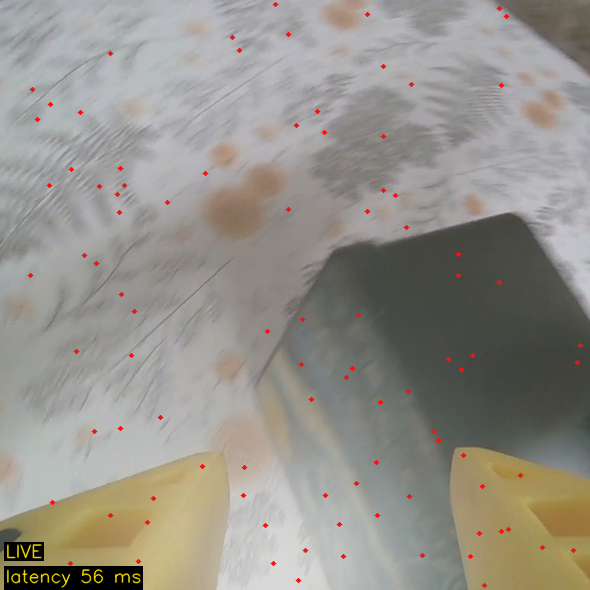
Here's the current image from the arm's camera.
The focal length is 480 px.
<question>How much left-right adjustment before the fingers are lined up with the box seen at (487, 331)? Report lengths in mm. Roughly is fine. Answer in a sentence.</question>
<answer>To line the gripper up with the box seen at (487, 331), it needs to move 50 mm to the right.</answer>
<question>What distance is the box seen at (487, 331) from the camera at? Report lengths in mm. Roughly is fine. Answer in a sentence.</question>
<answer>From the look of it, the box seen at (487, 331) is 160 mm from the camera.</answer>
